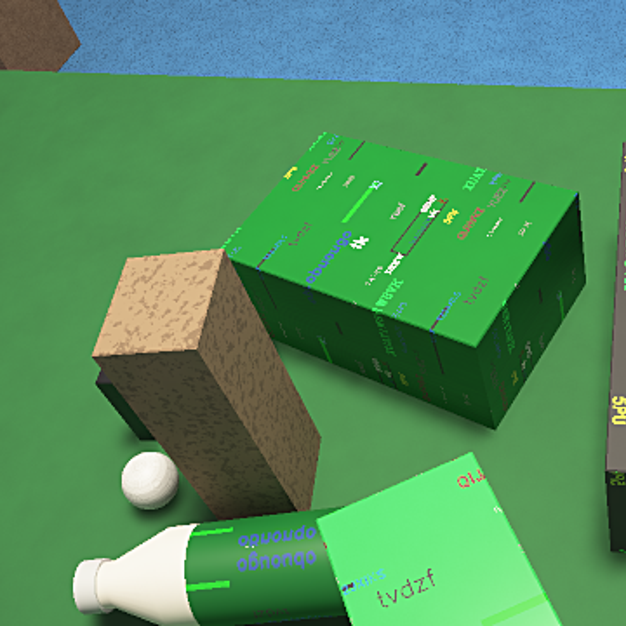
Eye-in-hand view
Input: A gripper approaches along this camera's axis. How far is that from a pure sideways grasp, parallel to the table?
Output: around 46°
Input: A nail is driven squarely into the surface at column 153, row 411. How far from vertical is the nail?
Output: around 90°
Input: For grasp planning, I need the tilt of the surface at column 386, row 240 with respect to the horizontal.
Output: around 0°
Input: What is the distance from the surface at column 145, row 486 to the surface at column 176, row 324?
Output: around 6.7 inches
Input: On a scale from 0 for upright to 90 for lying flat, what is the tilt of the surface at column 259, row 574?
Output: around 58°
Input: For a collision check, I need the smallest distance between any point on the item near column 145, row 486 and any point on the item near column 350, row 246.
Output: around 4.5 inches
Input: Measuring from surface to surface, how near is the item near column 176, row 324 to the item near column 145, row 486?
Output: around 1.2 inches
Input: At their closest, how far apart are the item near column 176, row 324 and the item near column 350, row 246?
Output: around 2.0 inches
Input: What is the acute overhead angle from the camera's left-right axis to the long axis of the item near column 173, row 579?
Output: around 2°
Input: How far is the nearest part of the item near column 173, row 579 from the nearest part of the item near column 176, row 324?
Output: around 0.3 inches
